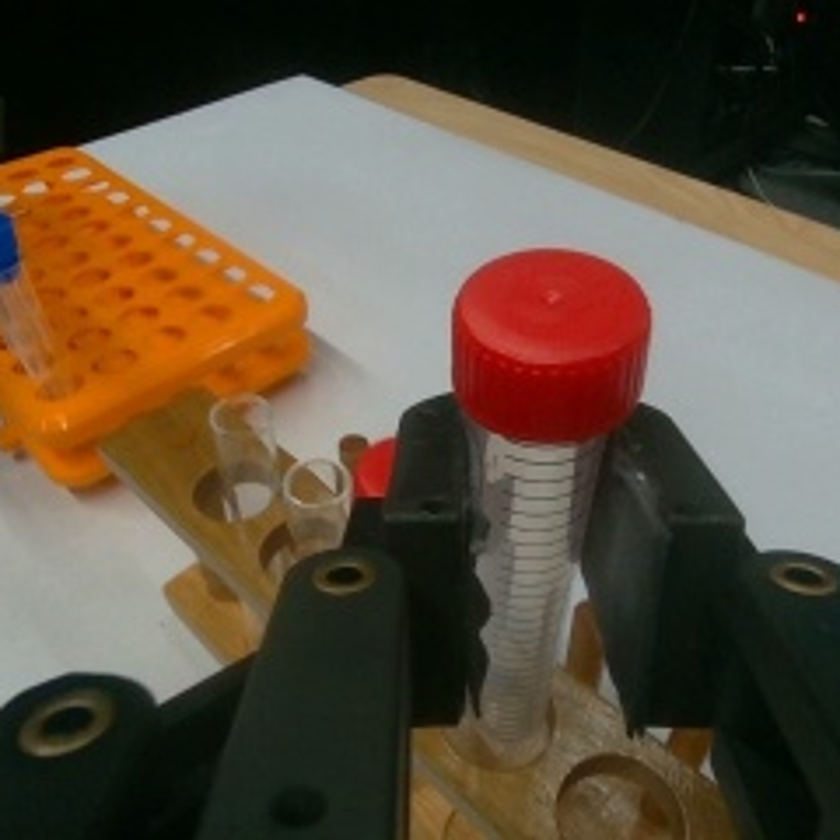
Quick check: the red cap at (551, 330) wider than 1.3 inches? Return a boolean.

false

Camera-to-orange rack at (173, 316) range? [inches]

13 inches

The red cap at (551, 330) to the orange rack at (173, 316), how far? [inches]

11 inches

